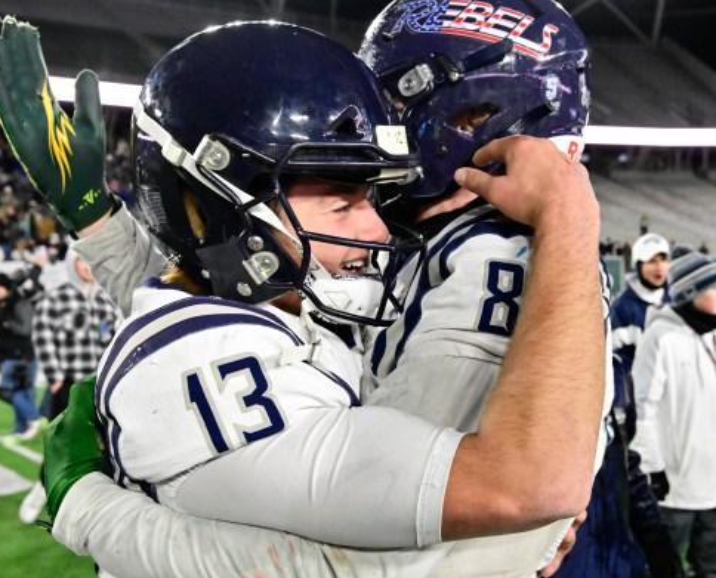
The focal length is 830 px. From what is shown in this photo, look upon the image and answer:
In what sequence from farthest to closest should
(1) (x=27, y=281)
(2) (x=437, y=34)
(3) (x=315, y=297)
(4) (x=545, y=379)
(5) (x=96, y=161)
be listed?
1. (1) (x=27, y=281)
2. (5) (x=96, y=161)
3. (2) (x=437, y=34)
4. (3) (x=315, y=297)
5. (4) (x=545, y=379)

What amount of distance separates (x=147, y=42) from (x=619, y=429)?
26455mm

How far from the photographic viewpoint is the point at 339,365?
1547mm

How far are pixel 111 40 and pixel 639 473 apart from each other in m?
26.1

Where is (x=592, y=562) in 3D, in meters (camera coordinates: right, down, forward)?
(0.75, 0.88, 2.67)

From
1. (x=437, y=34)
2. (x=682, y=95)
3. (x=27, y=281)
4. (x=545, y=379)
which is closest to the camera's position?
(x=545, y=379)

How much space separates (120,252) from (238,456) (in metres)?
1.30

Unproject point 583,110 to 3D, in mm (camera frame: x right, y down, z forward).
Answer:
(533, -423, 1977)

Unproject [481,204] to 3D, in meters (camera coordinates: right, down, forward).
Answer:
(0.25, -0.17, 1.71)

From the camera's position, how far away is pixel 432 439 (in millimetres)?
1162

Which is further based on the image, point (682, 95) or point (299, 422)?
point (682, 95)

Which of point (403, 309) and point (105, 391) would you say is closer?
point (105, 391)

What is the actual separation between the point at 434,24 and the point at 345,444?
3.64 feet

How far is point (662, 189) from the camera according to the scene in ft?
116

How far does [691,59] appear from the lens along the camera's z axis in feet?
118

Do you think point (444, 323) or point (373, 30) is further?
point (373, 30)

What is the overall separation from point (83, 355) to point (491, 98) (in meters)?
5.82

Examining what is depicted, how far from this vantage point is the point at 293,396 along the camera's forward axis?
1.27 metres

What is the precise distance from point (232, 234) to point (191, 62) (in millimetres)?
348

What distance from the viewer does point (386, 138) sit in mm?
1574

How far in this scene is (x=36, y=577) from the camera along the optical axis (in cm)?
528

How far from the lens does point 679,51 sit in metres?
36.3

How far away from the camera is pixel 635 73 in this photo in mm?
34928
